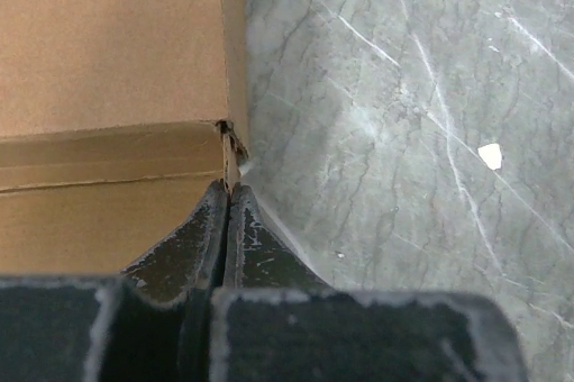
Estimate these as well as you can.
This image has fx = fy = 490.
The side of the gripper that the box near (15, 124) is on is the left.
